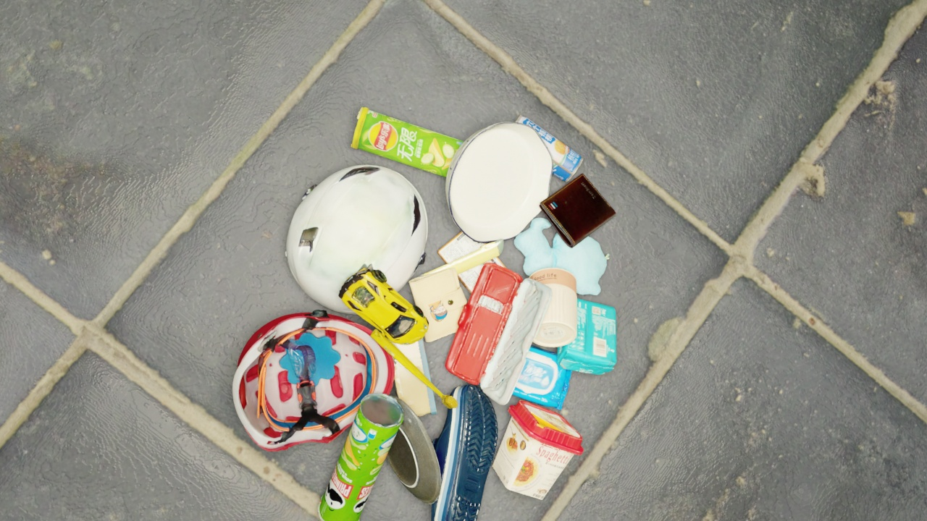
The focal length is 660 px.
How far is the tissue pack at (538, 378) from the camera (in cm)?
113.6
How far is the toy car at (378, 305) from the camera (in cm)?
101.1
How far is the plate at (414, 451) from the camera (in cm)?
104.7
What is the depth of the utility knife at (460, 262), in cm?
111.9
